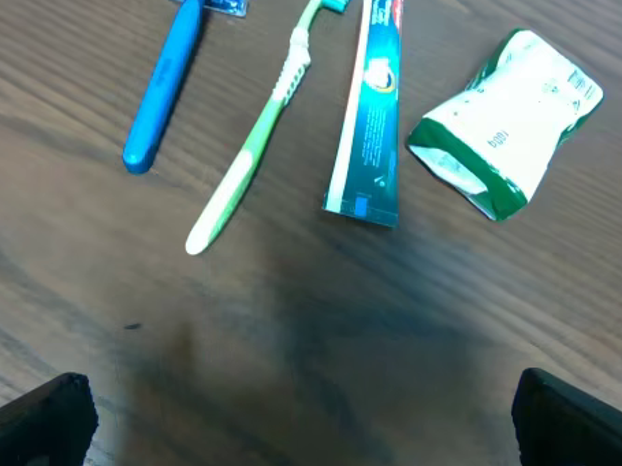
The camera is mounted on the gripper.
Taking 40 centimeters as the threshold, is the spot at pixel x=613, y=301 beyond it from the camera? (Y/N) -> N
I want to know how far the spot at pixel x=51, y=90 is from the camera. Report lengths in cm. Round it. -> 20 centimeters
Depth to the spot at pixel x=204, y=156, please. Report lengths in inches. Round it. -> 8 inches
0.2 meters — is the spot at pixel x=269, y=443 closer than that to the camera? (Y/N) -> Y
